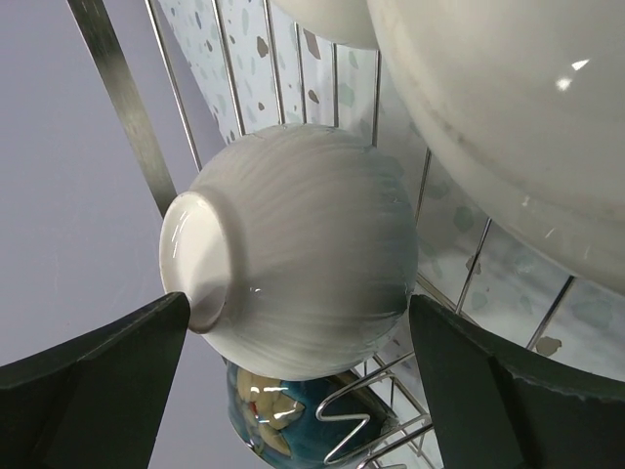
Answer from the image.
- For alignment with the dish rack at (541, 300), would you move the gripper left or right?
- Right
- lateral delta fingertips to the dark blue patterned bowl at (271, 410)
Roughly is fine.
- 17 millimeters left
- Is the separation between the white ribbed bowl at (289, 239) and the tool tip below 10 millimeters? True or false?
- False
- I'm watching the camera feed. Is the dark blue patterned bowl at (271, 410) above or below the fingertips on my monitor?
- Below
